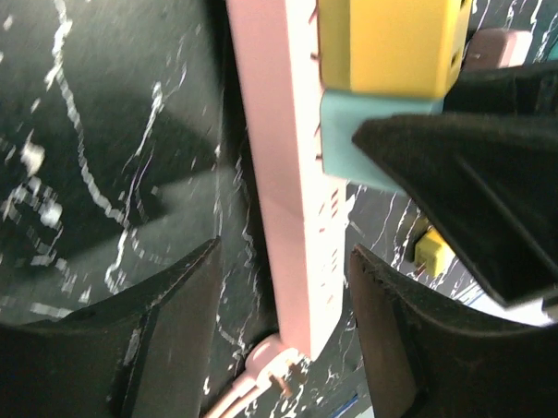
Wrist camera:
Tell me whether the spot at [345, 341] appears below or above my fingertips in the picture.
Below
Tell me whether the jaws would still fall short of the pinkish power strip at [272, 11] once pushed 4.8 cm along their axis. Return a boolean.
False
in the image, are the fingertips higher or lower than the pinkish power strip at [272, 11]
Lower
